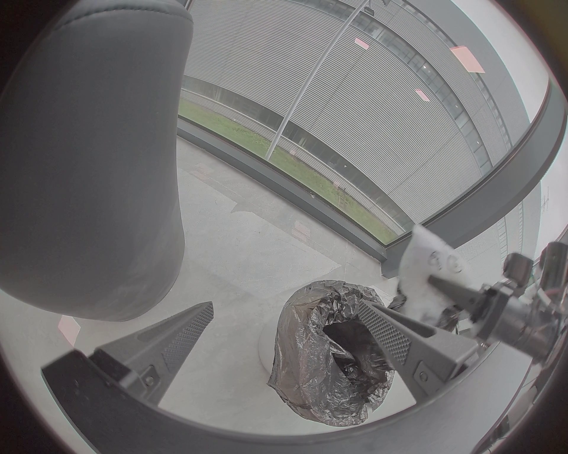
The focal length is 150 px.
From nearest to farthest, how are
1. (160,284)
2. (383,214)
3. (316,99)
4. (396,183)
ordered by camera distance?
(160,284) → (316,99) → (396,183) → (383,214)

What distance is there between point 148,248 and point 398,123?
0.69 m

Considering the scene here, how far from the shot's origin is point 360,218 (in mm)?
689

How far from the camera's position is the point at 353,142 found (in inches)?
18.82

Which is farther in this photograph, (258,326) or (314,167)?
(314,167)

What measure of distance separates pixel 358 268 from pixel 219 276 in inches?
21.90

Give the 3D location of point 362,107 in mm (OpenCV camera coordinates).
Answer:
(255, -393, 385)

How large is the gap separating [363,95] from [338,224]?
0.50 metres

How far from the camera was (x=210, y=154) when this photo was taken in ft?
1.88

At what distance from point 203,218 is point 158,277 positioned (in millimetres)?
265

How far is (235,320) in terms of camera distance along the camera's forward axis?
32.8cm

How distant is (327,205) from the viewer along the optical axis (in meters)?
0.67

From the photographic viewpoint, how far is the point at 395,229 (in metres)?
0.66

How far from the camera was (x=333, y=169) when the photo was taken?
575mm

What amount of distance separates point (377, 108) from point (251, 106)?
0.45 metres

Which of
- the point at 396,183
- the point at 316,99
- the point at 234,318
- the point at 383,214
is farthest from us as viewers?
the point at 383,214

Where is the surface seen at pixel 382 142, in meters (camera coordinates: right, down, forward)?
(0.349, -0.304, 0.441)

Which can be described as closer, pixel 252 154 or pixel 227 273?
pixel 227 273

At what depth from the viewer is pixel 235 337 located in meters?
0.31

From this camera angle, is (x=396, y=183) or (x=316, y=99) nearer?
(x=316, y=99)

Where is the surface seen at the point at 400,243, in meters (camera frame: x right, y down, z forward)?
(0.590, 0.081, 0.665)

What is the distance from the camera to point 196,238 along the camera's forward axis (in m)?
0.39

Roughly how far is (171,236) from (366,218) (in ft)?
2.44
